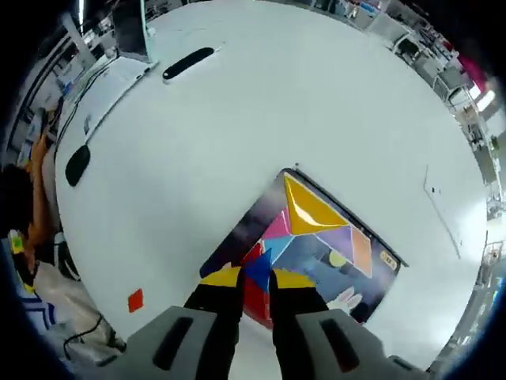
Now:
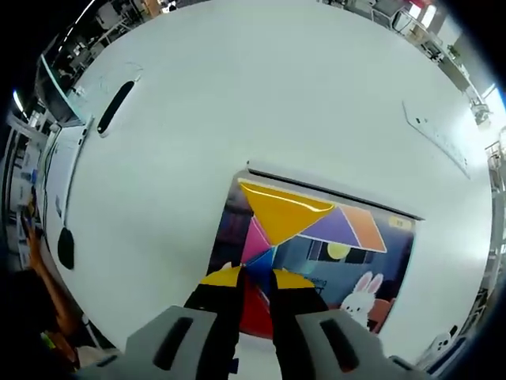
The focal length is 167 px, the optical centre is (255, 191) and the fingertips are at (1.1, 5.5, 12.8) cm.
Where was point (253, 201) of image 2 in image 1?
[291, 194]
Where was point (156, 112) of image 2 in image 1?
[226, 87]
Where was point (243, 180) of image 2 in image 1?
[289, 176]
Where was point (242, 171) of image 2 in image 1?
[289, 169]
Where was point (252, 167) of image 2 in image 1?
[300, 169]
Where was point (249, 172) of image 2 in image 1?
[295, 172]
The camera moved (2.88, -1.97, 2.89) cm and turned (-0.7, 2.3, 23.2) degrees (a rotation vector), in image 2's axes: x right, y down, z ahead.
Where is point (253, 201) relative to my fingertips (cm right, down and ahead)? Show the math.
Match in image 1: (291, 194)
Lens distortion: small
Without the rotation = (291, 194) rotated by (0.7, -2.3, -23.2) degrees = (282, 179)
Shift in x = 282 - 253 = 29 px
Pixels from centre = 282 - 255 = 27 px
Depth = (focal length * move right - pixels from centre * move ahead) / shift = (167 * 2.88 - 27 * 2.89) / 29 = (480.96 - 78.03) / 29 = 402.93 / 29 = 13.9 cm
Right of the camera = (x - centre x) * depth / focal length = (253 - 255) * 13.9 / 167 = -0.2 cm
Down from the camera = (y - centre y) * depth / focal length = (201 - 191) * 13.9 / 167 = 0.8 cm
Offset = (right, down, depth) - fingertips = (-0.2, 0.8, 13.9) - (1.1, 5.5, 12.8) = (-1.3, -4.7, 1.1) cm
Between the fingers? no
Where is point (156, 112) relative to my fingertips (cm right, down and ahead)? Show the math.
Match in image 1: (226, 87)
Lens distortion: too large to triangulate
Depth: about 19.2 cm
Right of the camera: about -14.6 cm
Down from the camera: about -11.6 cm
Offset = (right, down, depth) - fingertips = (-14.6, -11.6, 19.2) - (1.1, 5.5, 12.8) = (-15.7, -17.1, 6.4) cm
Between the fingers? no
